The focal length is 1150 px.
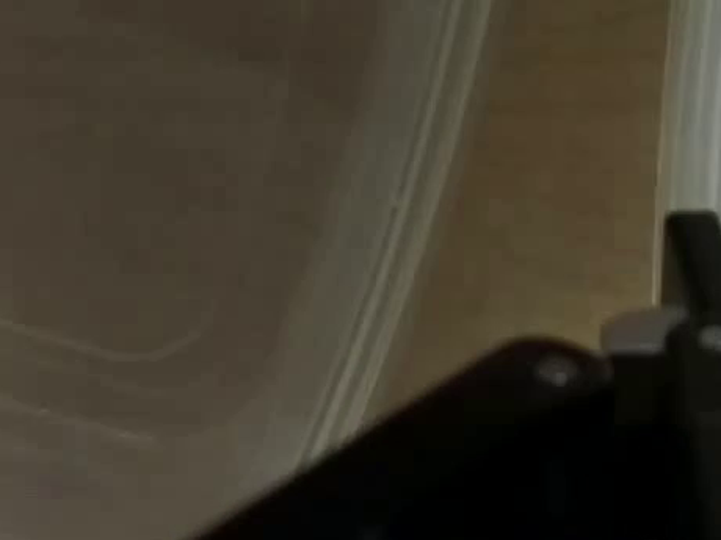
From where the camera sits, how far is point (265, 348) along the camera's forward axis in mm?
286

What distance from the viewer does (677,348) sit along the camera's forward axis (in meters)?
0.123

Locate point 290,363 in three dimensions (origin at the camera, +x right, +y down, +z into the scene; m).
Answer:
(-0.016, 0.022, 0.287)

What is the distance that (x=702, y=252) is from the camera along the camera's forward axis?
0.148 m

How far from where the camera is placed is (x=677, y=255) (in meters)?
0.151

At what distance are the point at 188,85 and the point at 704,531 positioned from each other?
194 mm

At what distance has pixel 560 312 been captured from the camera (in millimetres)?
273

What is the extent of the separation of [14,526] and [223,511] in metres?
0.053

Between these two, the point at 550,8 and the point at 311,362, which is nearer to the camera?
the point at 550,8

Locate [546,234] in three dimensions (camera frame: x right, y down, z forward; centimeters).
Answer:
(4.3, -0.8, 26.5)

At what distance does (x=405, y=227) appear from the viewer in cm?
26.8

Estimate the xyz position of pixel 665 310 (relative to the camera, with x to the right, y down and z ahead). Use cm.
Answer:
(3.8, 0.5, 14.2)

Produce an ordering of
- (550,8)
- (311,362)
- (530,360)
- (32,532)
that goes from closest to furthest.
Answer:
(530,360) < (550,8) < (311,362) < (32,532)

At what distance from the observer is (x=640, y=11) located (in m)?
0.240

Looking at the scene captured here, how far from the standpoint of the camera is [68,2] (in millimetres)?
257

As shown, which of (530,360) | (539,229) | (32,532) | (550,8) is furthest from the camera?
(32,532)

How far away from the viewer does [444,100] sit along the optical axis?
25.4 centimetres

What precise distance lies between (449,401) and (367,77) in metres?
0.150

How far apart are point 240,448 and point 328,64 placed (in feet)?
0.334

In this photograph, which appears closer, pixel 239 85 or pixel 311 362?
pixel 239 85

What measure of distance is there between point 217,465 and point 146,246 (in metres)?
0.061

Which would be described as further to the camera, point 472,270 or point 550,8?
point 472,270
